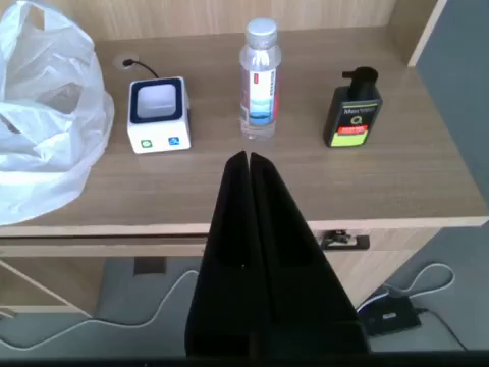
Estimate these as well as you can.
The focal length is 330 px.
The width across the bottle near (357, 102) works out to 68 millimeters.
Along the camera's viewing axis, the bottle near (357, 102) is 468 millimeters out.
